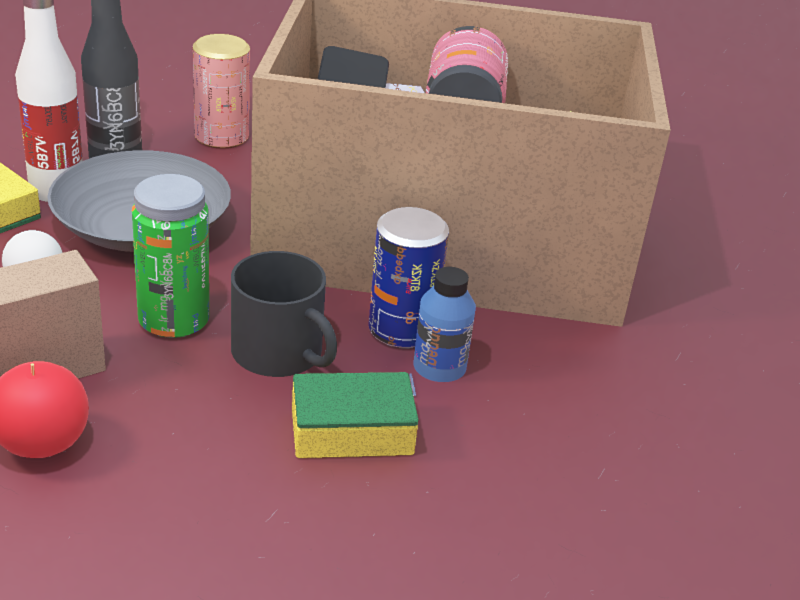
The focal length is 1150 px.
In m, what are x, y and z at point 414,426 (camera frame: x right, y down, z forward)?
(0.012, 0.105, 0.955)

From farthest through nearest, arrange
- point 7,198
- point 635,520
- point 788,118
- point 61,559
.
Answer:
point 788,118 > point 7,198 > point 635,520 > point 61,559

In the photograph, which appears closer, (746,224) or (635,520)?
(635,520)

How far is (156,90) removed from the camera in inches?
58.99

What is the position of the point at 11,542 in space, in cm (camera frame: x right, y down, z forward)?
(-29.1, 18.2, 85.9)

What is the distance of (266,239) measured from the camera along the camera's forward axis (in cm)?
114.2

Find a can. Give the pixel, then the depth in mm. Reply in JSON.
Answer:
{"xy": [221, 90], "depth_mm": 1337}

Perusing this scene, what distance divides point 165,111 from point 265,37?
279mm

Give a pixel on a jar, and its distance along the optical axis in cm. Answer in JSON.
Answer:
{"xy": [171, 255], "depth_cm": 101.7}

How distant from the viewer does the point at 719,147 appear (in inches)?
59.16

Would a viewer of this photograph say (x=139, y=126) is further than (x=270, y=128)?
Yes

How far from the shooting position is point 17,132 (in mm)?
1375

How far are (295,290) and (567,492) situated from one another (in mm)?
320

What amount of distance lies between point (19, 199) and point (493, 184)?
0.50m

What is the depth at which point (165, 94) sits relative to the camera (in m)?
1.49

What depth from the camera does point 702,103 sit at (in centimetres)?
161.1

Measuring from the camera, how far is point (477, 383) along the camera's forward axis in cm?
106.1

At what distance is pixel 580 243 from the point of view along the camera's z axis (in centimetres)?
110.4

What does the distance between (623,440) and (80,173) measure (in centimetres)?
64.5
